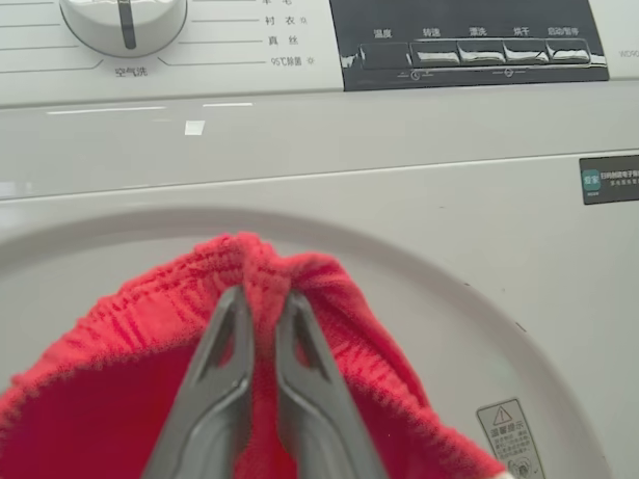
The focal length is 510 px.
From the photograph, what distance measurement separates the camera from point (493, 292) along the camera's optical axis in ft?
0.742

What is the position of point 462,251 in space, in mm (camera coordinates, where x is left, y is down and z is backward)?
(-58, 5, -219)

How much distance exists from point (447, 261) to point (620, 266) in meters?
0.084

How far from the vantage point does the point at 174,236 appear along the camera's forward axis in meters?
0.200

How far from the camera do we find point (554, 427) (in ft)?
0.825

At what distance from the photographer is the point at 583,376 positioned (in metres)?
0.237

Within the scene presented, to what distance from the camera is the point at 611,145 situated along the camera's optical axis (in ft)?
0.849

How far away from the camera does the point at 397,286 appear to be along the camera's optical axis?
8.63 inches

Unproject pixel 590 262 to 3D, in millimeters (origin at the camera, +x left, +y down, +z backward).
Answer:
(-118, 10, -235)

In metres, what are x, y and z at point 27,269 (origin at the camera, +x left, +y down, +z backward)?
(0.109, 0.012, -0.183)

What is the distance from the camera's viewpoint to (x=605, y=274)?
237 mm

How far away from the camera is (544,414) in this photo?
0.817ft

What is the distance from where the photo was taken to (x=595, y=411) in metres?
0.240
